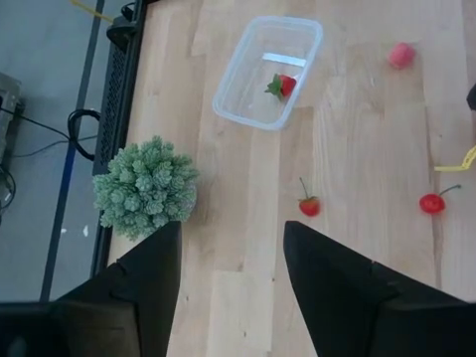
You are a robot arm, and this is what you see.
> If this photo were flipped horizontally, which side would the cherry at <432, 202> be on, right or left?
left
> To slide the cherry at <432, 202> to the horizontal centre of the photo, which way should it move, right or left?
left
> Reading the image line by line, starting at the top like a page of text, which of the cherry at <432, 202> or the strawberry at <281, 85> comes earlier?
the strawberry
